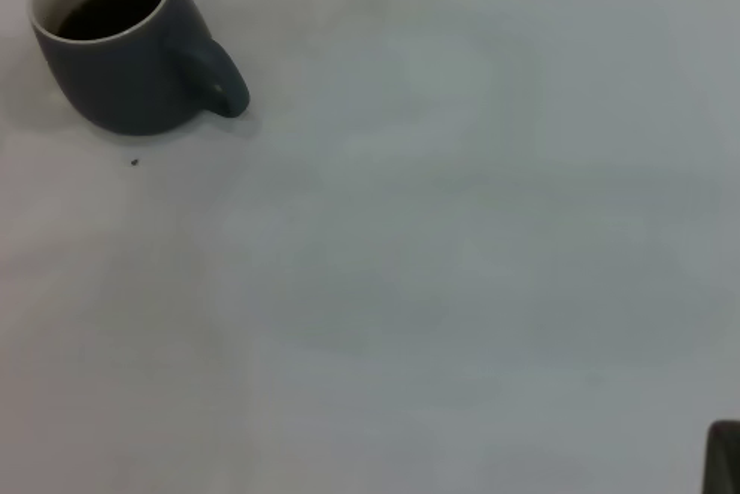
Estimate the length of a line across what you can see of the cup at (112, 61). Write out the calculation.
Actual size ≈ 9.8 cm
Edge pixels: (63, 93), (196, 7)
Size in the image = √((196 − 63)² + (93 − 7)²) = 158 px
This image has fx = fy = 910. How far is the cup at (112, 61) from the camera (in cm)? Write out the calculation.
Depth = focal length × actual size ÷ size in the image = 910 × 9.8 ÷ 158 = 56.4 cm
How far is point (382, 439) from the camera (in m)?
0.482
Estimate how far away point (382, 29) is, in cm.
61.9
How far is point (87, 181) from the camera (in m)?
0.561
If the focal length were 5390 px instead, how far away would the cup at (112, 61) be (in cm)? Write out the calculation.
Depth = focal length × actual size ÷ size in the image = 5390 × 9.8 ÷ 158 = 334.3 cm
